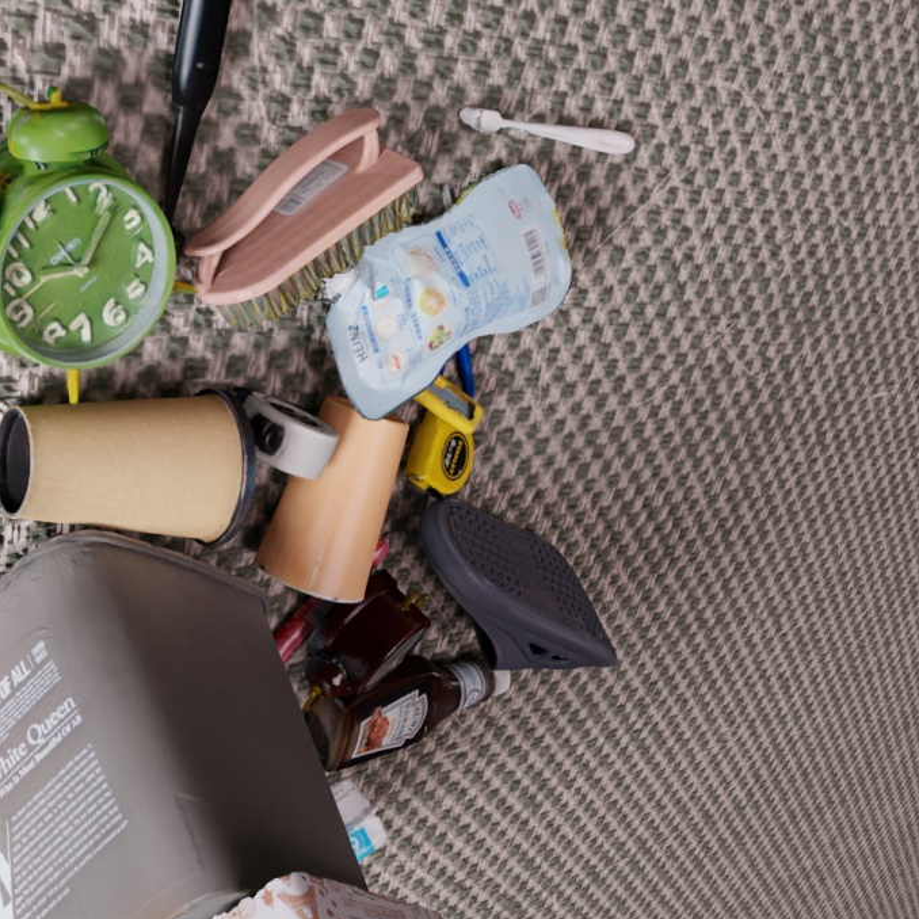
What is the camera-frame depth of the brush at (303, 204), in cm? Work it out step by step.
Edges: (197, 298), (397, 152)
Real span across the line of sight ≈ 14.1 cm
Span in the image = √((397 − 197)² + (298 − 152)²) = 248 px
Focal length ≈ 1240 px
Depth = focal length × real span ÷ span in the image = 1240 × 14.1 ÷ 248 = 70.5 cm
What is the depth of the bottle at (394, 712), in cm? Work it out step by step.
Edges: (318, 753), (509, 672)
Real span across the line of sight ≈ 16.8 cm
Span in the image = √((509 − 318)² + (753 − 672)²) = 207 px
Depth = focal length × real span ÷ span in the image = 1240 × 16.8 ÷ 207 = 100.6 cm
